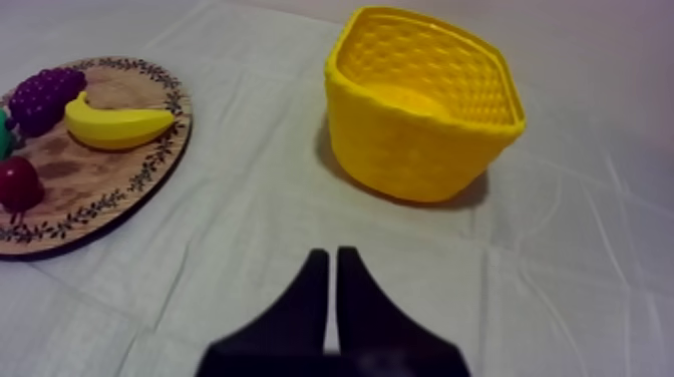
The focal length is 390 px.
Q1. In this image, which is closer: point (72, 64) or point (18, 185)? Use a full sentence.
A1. In the depth comparison of point (72, 64) and point (18, 185), the closer one is point (18, 185).

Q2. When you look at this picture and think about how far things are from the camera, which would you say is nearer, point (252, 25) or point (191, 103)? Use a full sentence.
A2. In the depth comparison of point (252, 25) and point (191, 103), the closer one is point (191, 103).

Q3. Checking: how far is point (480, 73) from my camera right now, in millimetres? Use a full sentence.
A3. Along the camera's viewing axis, point (480, 73) is 427mm out.

